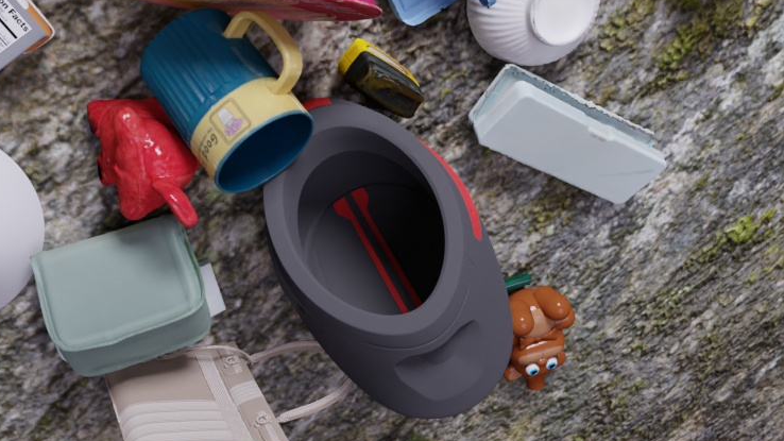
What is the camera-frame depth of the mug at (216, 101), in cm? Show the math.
Opposite edges: (184, 14), (286, 168)
True size across the line of sight ≈ 13.0 cm
Size in the image = √((286 − 184)² + (168 − 14)²) = 185 px
Focal length ≈ 970 px
Distance from the camera = focal length × true size / size in the image = 970 × 13.0 / 185 = 68.2 cm
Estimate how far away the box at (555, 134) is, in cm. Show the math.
Opposite edges: (479, 97), (653, 180)
True size across the line of sight ≈ 17.5 cm
Size in the image = √((653 − 479)² + (180 − 97)²) = 193 px
Distance from the camera = focal length × true size / size in the image = 970 × 17.5 / 193 = 88.0 cm
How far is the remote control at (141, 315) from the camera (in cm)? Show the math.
Opposite edges: (41, 307), (225, 307)
True size across the line of sight ≈ 15.5 cm
Size in the image = 225 − 41 = 184 px
Distance from the camera = focal length × true size / size in the image = 970 × 15.5 / 184 = 81.7 cm
